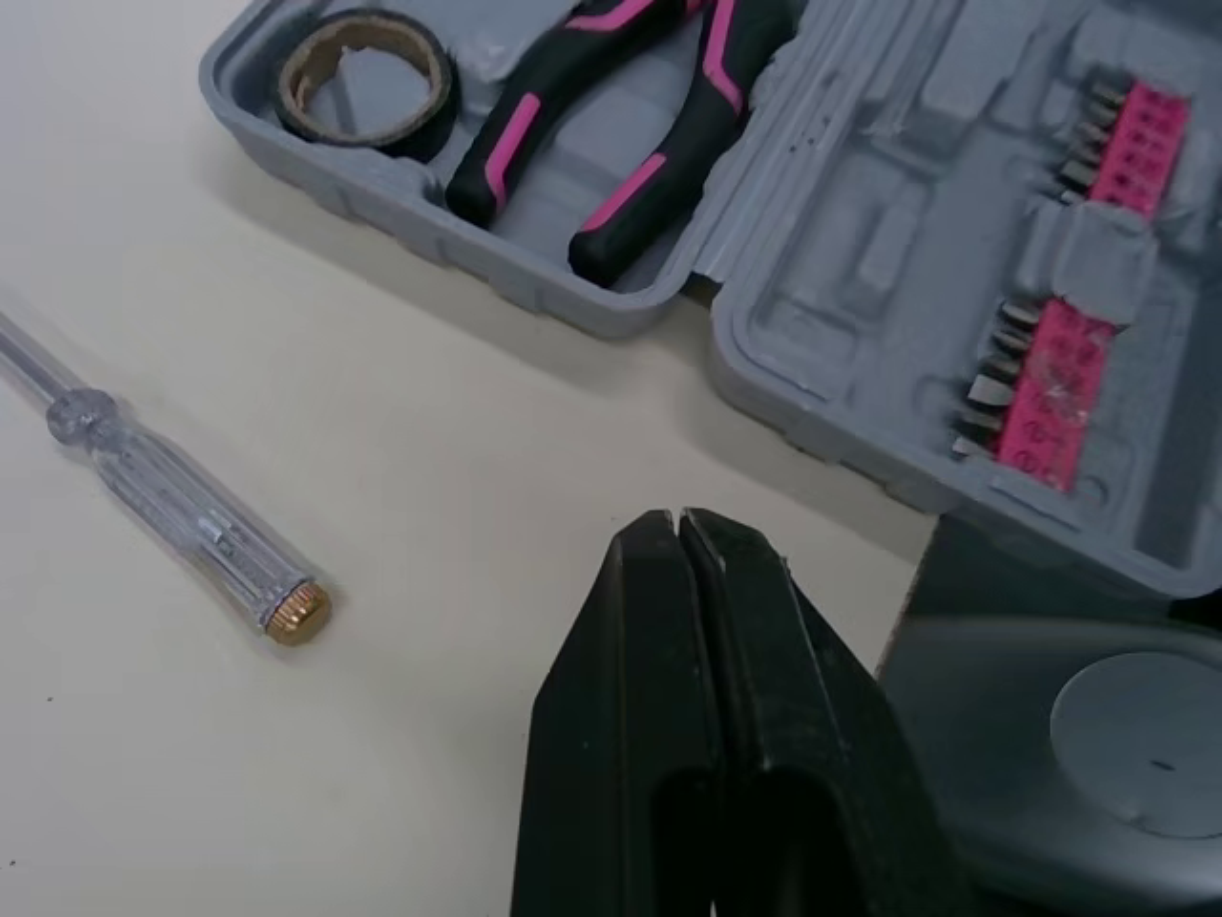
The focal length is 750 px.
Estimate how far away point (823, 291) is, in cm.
17.7
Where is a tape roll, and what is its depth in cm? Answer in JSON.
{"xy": [354, 29], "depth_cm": 18.1}
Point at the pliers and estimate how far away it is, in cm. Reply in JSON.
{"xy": [604, 33], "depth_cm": 18.3}
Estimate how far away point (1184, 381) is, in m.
0.180
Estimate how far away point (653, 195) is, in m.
0.166
